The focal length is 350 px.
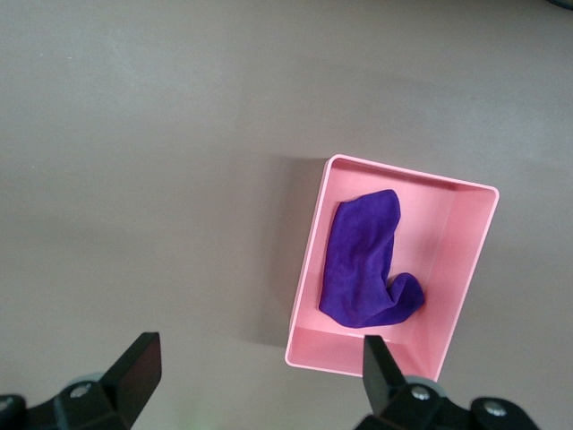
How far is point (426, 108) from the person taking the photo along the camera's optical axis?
0.54 m

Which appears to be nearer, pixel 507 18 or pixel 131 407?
pixel 131 407

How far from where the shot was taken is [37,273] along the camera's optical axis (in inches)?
23.19

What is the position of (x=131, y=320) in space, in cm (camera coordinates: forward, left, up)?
(61.1, 28.0, -18.4)

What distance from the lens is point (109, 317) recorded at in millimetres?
609

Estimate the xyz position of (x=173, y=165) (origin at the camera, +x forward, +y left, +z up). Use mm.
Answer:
(553, 185, 82)

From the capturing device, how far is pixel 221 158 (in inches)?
21.72

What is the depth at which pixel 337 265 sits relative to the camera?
57.9cm

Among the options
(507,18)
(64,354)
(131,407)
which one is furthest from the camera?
(64,354)

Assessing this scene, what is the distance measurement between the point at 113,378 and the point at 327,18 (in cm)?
54.1

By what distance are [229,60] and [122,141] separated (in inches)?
8.32

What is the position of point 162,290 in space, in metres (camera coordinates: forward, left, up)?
(0.599, 0.219, -0.129)

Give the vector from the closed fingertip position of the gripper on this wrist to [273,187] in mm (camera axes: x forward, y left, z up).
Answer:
(400, 14, 106)

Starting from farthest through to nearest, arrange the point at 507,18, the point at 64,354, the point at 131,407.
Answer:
the point at 64,354
the point at 507,18
the point at 131,407

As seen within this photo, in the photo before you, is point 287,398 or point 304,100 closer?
point 304,100

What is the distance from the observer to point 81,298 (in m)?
0.60

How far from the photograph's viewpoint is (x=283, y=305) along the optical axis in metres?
0.61

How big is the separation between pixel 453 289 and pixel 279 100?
39.3 centimetres

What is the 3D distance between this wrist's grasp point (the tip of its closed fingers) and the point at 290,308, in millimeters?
460

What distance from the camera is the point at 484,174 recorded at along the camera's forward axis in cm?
56.6

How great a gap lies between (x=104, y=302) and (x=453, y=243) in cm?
59.7

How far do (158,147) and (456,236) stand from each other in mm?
493

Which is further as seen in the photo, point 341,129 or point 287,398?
point 287,398

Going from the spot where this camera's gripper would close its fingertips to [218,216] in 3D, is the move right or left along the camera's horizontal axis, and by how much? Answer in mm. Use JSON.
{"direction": "left", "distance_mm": 106}

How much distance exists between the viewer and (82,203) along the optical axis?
56.4cm

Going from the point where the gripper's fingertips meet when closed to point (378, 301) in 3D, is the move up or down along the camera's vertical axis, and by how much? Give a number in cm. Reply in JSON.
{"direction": "down", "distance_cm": 7.9}

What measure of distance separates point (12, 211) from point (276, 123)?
0.46 meters
